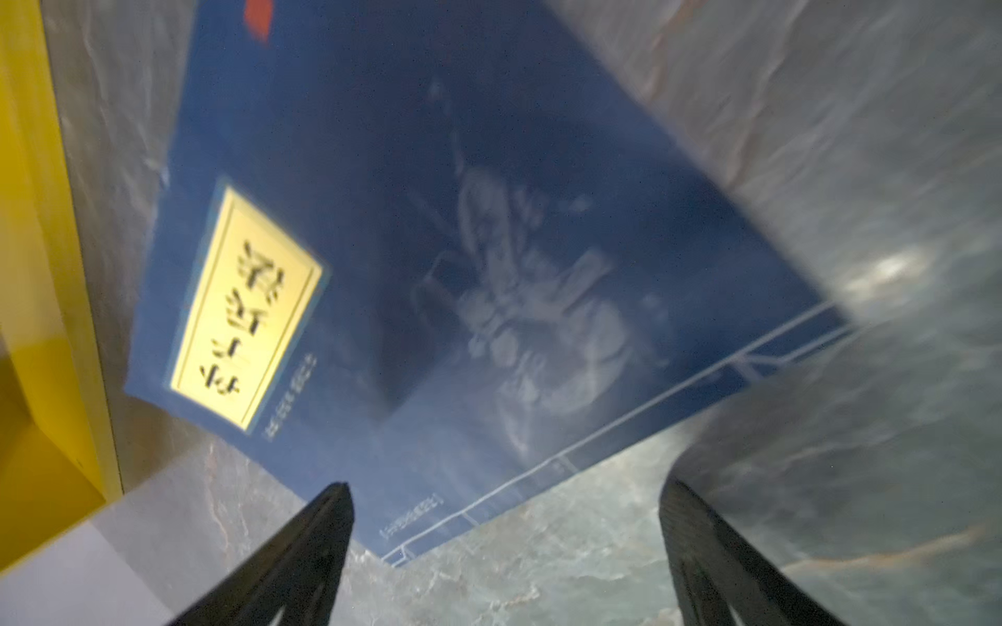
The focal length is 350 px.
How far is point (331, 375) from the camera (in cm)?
11.9
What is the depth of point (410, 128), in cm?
7.7
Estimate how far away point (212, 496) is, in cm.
25.6
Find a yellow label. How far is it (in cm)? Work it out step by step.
Location: (259, 279)
Opposite edges: (197, 289), (294, 334)
Apparent size = √((294 − 197)² + (334 − 289)²) = 107 px
Actual size ≈ 3.2 cm
Depth = focal length × actual size ÷ apparent size = 350 × 3.2 ÷ 107 = 10.5 cm
